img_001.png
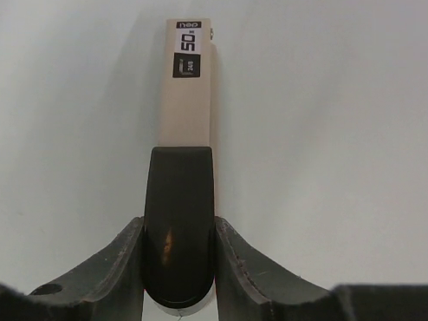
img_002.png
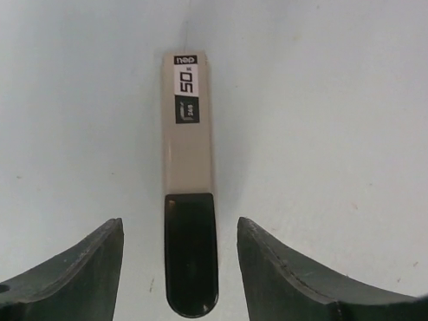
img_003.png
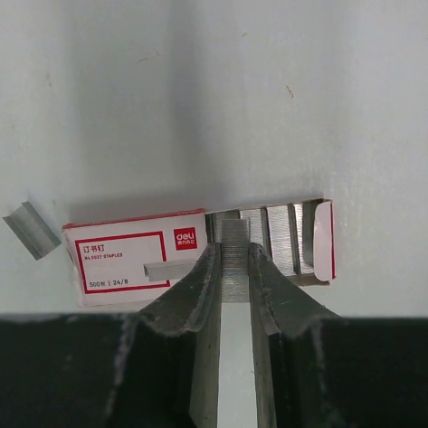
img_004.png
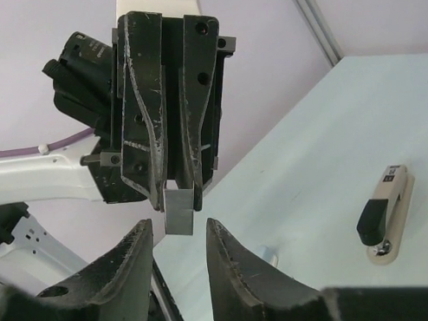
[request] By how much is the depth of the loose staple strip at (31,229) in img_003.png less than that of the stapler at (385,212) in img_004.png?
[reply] 263 mm
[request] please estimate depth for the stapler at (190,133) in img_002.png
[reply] roughly 179 mm
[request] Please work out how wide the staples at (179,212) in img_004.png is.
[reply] roughly 13 mm
